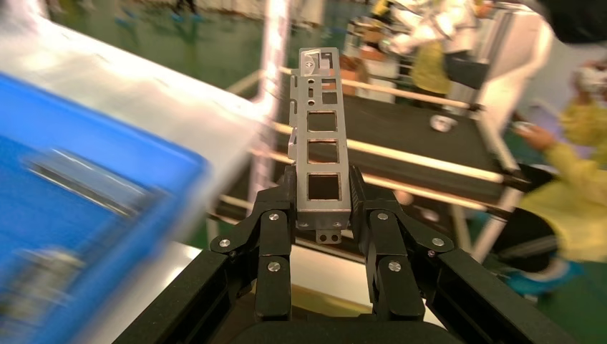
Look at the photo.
From this vantage point, how far off is the spot at pixel (583, 255)? Tell me briefly.
Answer:
132 centimeters or so.
From this vantage point, how far off is the spot at pixel (387, 137)? Tell me briefly.
Answer:
126 centimeters or so.
From this vantage point, how far off is the spot at pixel (162, 102)? Tell me briefly.
Answer:
53 centimeters or so.
From this vantage point, how far off is the spot at pixel (497, 62)? Tell me briefly.
Answer:
191 centimeters or so.
From this vantage point, how far off is the spot at pixel (479, 36)? Tell me briefly.
Answer:
191 centimeters or so.
From this vantage point, how far off is the spot at pixel (343, 264)? Tell me briefly.
Answer:
69 centimeters or so.
